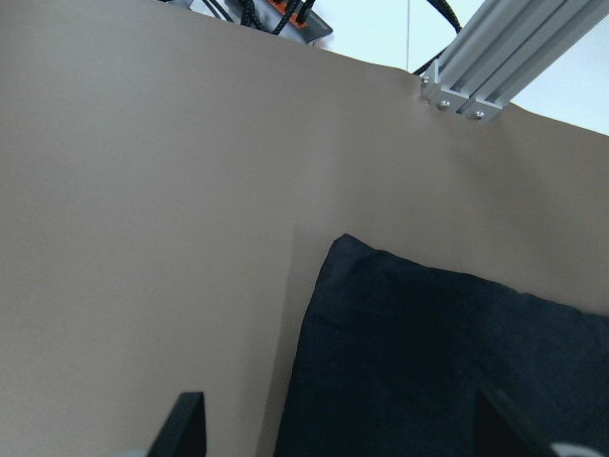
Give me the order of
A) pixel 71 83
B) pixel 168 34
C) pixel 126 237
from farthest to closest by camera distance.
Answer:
pixel 168 34 → pixel 71 83 → pixel 126 237

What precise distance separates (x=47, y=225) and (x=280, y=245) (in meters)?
0.145

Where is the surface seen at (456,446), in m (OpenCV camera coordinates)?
(0.097, 0.139, 0.297)

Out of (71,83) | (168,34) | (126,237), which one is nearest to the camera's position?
(126,237)

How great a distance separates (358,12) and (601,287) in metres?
0.373

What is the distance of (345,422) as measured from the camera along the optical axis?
0.933 feet

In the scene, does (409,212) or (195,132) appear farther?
(409,212)

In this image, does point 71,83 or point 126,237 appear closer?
point 126,237

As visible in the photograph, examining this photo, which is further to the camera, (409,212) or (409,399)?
(409,212)

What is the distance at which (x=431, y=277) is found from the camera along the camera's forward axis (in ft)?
1.102

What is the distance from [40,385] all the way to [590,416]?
35.7 cm

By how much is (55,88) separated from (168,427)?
0.281 meters

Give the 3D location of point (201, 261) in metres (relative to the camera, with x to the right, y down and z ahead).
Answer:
(-0.066, 0.021, 0.301)

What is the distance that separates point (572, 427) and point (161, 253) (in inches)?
11.95

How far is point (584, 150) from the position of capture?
1.438 ft

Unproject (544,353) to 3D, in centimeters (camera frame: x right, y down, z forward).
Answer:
(17.3, 9.1, 33.8)

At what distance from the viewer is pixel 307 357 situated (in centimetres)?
29.4

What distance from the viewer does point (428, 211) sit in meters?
0.366

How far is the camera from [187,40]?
35.9cm

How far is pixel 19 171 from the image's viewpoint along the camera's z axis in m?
0.290

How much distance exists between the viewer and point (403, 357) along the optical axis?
1.013 ft

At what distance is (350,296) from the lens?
0.316m

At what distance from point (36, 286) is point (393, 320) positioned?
222mm
